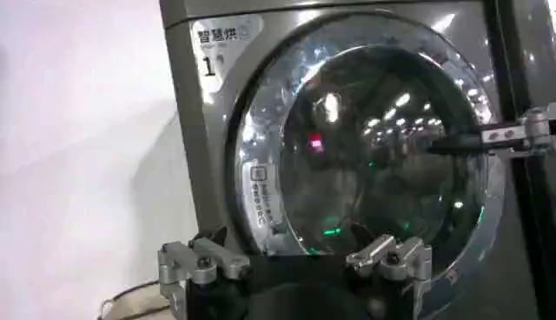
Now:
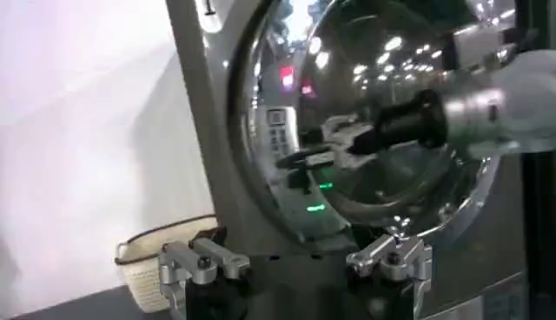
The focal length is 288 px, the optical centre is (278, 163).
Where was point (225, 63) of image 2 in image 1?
[224, 119]
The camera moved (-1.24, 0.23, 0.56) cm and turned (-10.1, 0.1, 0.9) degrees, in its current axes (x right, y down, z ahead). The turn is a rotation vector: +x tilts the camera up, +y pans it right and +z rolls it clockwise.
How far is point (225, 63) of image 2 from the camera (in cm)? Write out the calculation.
In image 1: (224, 119)
Lens distortion: small
With the camera's turn undone = (224, 119) rotated by (10.1, -0.1, -0.9) degrees = (220, 66)
Shift in x = 220 − 225 = -5 px, too small to triangulate
Estimated depth ≈ 47.8 cm
